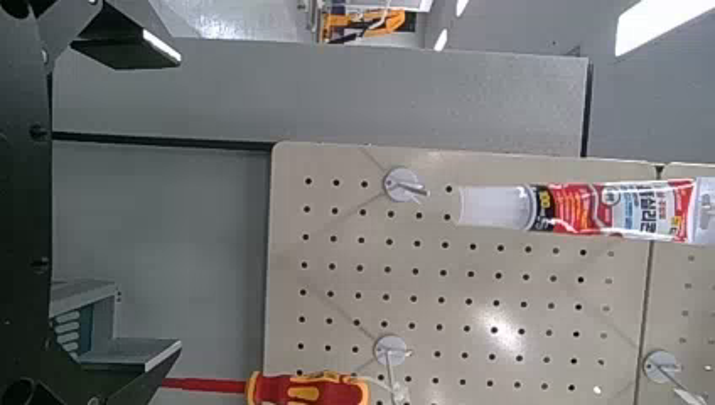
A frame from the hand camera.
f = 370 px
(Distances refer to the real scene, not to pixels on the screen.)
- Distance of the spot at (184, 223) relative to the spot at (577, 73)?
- About 0.450 m, straight-line.
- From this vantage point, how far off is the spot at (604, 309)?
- That's 0.381 m.
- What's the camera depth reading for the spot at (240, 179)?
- I'd say 0.394 m.
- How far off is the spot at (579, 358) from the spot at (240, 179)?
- About 0.408 m.
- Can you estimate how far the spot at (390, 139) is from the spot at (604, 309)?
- roughly 0.288 m
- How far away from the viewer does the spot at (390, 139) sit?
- The spot at (390, 139) sits about 0.387 m away.
